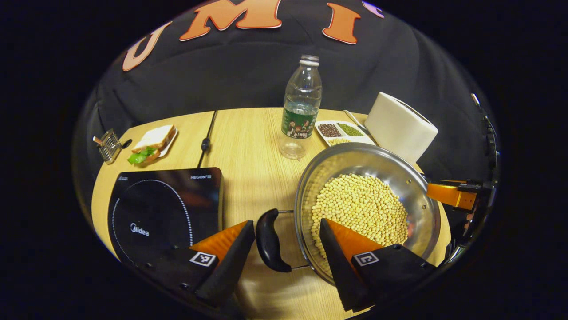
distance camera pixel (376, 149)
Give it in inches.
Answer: 9.1 inches
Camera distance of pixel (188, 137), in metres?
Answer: 0.323 metres
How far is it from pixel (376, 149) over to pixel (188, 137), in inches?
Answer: 17.9 inches
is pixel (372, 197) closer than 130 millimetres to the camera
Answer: No
